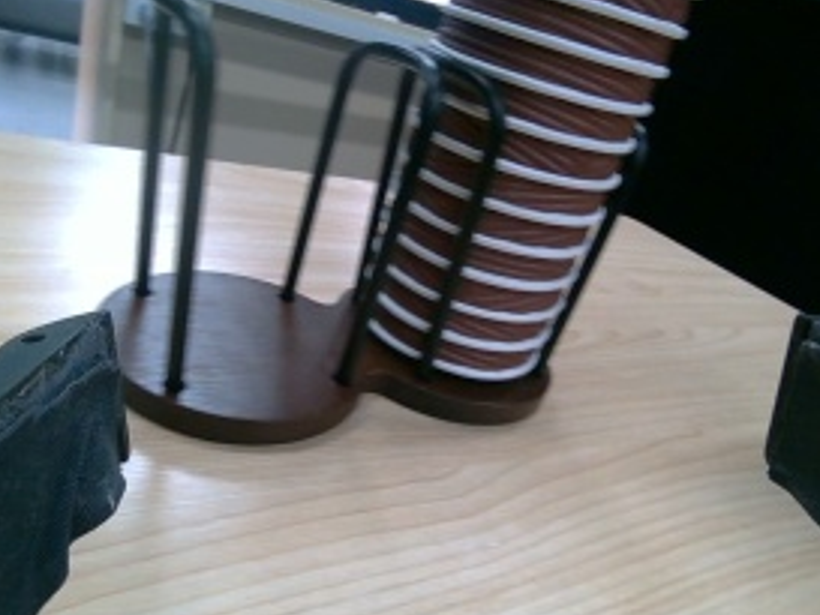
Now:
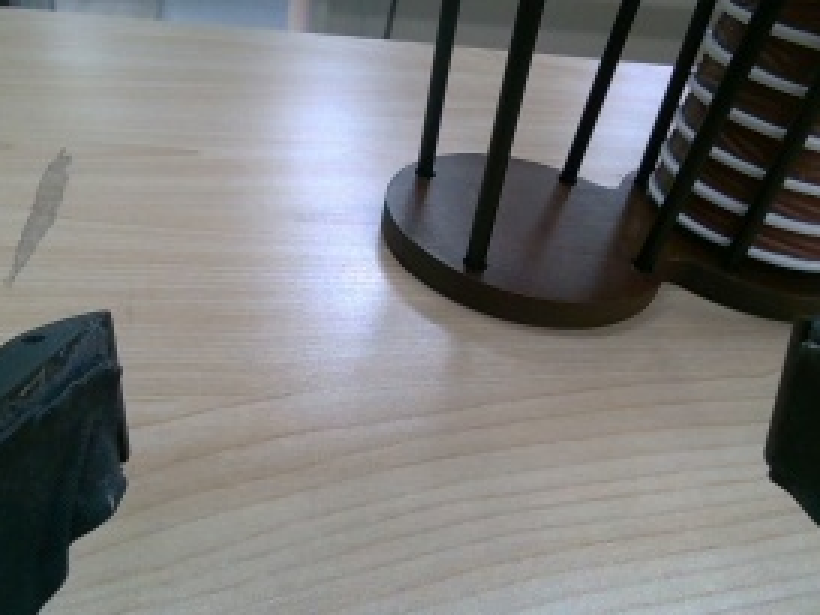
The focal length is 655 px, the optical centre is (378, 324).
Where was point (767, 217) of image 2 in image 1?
[444, 334]
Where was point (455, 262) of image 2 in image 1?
[154, 384]
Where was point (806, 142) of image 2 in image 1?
[463, 272]
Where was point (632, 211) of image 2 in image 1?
[343, 325]
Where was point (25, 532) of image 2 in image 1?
on the gripper
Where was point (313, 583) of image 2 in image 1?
out of view
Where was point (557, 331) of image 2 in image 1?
[257, 448]
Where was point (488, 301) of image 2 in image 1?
[186, 422]
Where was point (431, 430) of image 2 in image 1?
[100, 566]
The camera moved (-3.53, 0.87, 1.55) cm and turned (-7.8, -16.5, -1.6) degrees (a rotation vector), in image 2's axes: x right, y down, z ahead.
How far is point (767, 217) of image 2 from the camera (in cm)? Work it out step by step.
Match in image 1: (444, 334)
Lens distortion: small
With the camera's turn undone = (444, 334) rotated by (7.8, 16.5, 1.6) degrees = (649, 246)
Shift in x = 649 − 767 = -118 px
Pixels from centre = 649 − 378 = 271 px
Depth = (focal length × move right − pixels from centre × move ahead) ÷ shift = (655 × (-3.53) − 271 × 1.55) ÷ (-118) = (-2312.15 − 420.05) ÷ (-118) = -2732.2 ÷ (-118) = 23.2 cm
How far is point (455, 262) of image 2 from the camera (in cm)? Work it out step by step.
Match in image 1: (154, 384)
Lens distortion: small
With the camera's turn undone = (154, 384) rotated by (7.8, 16.5, 1.6) degrees = (351, 290)
Shift in x = 351 − 455 = -104 px
Pixels from centre = 351 − 378 = -27 px
Depth = (focal length × move right − pixels from centre × move ahead) ÷ shift = (655 × (-3.53) − (-27) × 1.55) ÷ (-104) = (-2312.15 − (-41.85)) ÷ (-104) = -2270.3 ÷ (-104) = 21.8 cm
